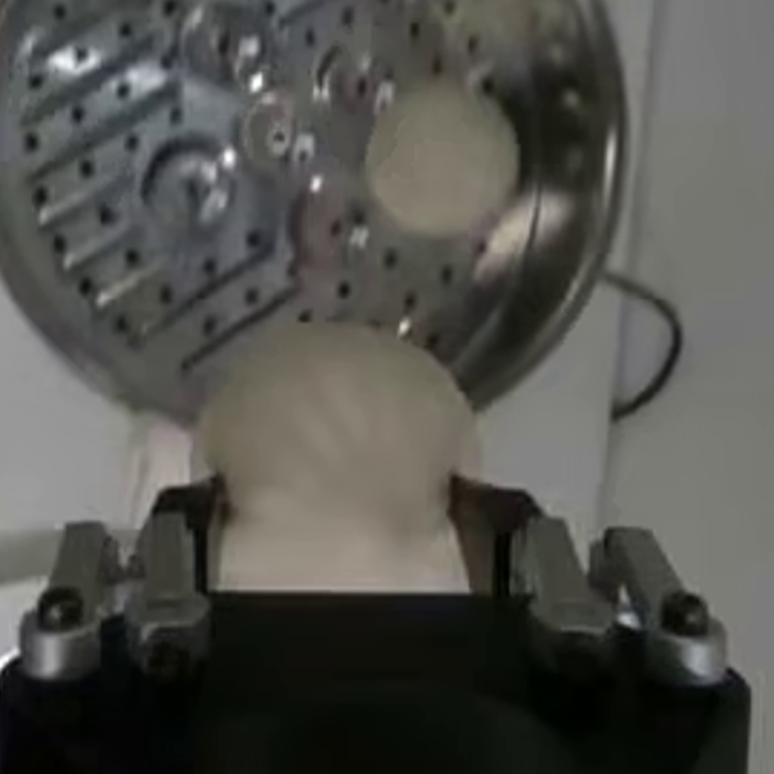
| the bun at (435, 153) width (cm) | 7.4 |
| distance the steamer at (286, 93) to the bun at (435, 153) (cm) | 7.9 |
